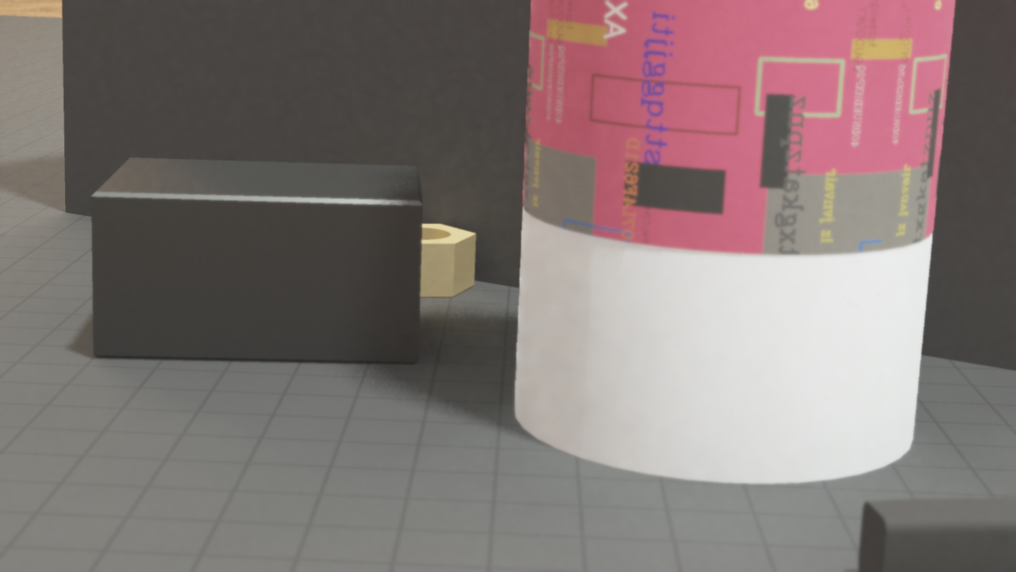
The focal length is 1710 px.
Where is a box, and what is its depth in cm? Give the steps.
Pixel: (257, 261)
Endpoints: (92, 257), (421, 264)
Apparent size = sqrt((421 - 92)**2 + (264 - 257)**2) = 329 px
Actual size ~ 6.7 cm
Distance = focal length * actual size / apparent size = 1710 * 6.7 / 329 = 34.8 cm
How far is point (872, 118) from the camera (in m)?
0.284
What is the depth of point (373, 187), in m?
0.365
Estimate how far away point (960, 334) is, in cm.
37.9
